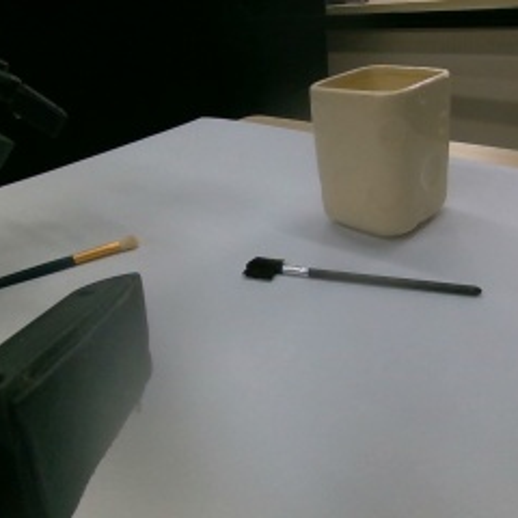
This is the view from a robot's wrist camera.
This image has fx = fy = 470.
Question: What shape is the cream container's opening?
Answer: It is a square with rounded corners.

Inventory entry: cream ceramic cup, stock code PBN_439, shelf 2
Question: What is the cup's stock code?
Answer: PBN_439

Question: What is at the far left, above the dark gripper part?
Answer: A brush with light bristles

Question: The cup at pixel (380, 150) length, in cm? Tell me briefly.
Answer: Measured along its longest side, the cup at pixel (380, 150) is about 13.8 cm.

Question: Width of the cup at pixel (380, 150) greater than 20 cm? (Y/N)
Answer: N

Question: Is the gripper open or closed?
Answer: It looks open

